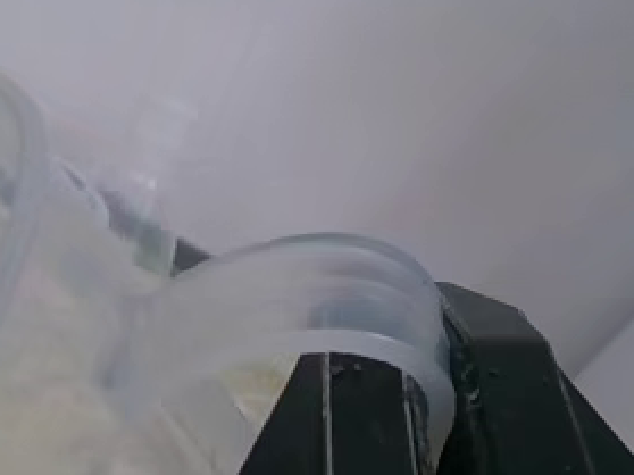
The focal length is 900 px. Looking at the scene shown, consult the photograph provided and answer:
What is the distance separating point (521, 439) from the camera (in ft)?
0.220

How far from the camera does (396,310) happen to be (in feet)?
0.261

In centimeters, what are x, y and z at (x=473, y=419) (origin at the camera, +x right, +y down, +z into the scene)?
(1.2, 1.4, 7.0)

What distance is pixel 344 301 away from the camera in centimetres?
8.0

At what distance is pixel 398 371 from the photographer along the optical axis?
73 mm

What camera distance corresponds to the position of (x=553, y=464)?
6.6 cm

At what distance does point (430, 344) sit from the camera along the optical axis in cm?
7.7

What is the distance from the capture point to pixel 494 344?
0.252 feet

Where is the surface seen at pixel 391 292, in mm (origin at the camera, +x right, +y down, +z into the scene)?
(7, 5, 82)

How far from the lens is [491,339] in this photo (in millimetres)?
78

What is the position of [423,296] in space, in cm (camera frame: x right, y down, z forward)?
(1.0, 0.5, 8.4)

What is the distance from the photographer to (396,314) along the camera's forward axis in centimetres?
7.9
